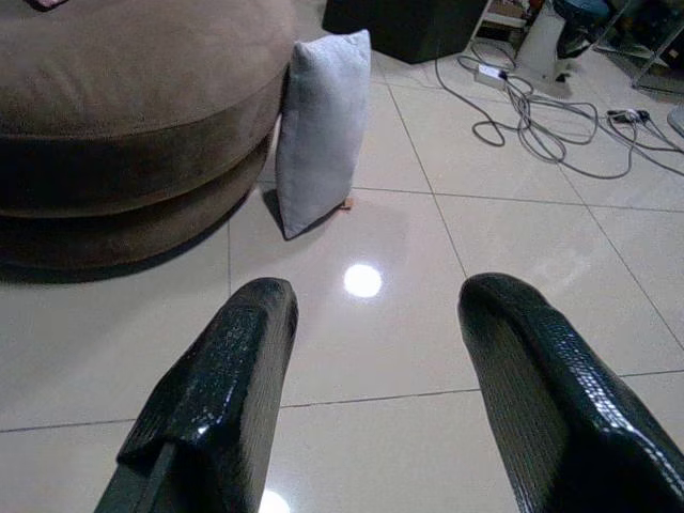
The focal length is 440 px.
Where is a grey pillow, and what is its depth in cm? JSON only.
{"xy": [326, 98], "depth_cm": 82.4}
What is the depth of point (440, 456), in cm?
79.3
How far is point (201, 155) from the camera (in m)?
0.699
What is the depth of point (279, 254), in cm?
96.4
